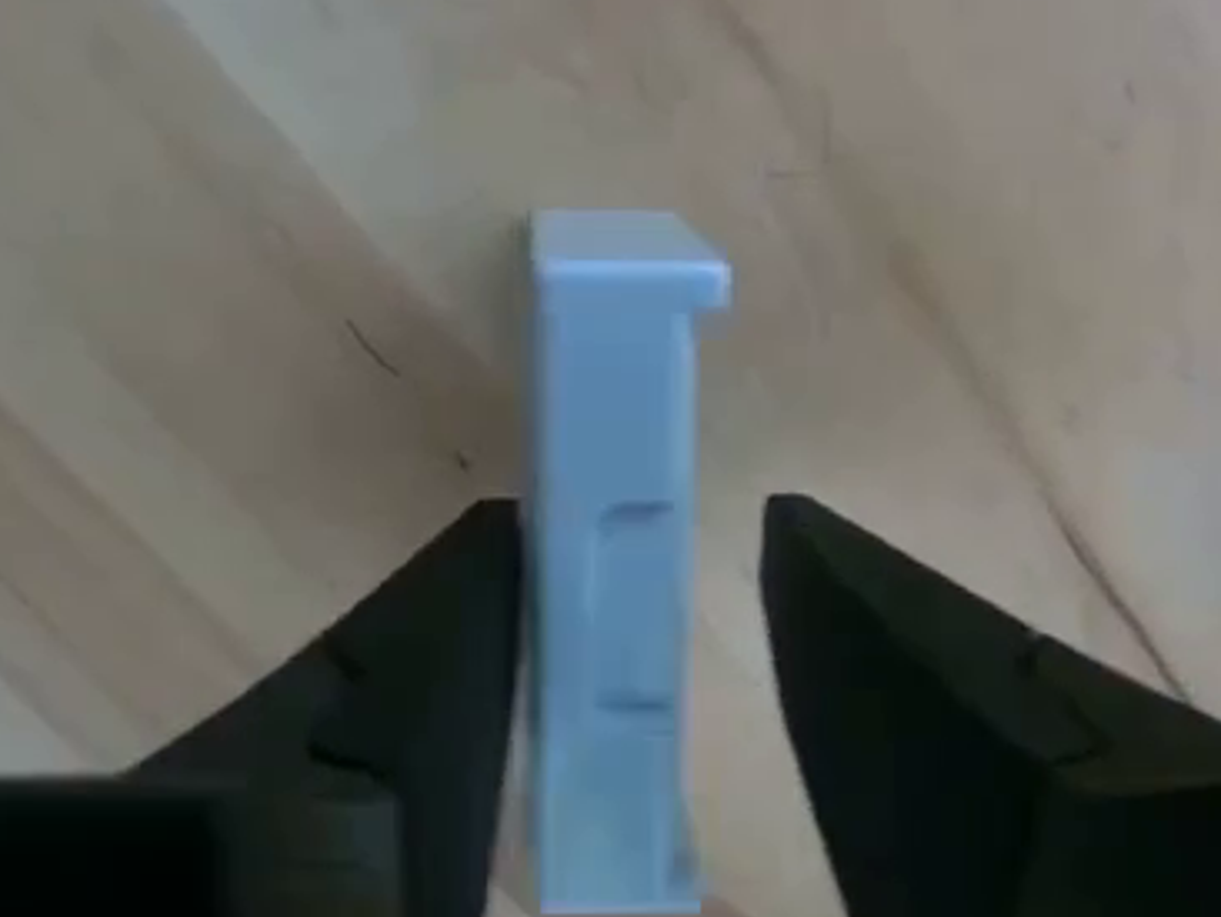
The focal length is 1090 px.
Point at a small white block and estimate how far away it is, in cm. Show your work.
Position in the image: (618, 448)
Edge pixels: (528, 562), (691, 564)
Apparent size = √((691 − 528)² + (564 − 562)²) = 163 px
Physical size ≈ 1.5 cm
Distance from the camera = focal length × physical size / apparent size = 1090 × 1.5 / 163 = 10.0 cm
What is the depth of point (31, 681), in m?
0.14
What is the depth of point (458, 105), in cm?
11.9
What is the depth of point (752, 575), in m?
0.13
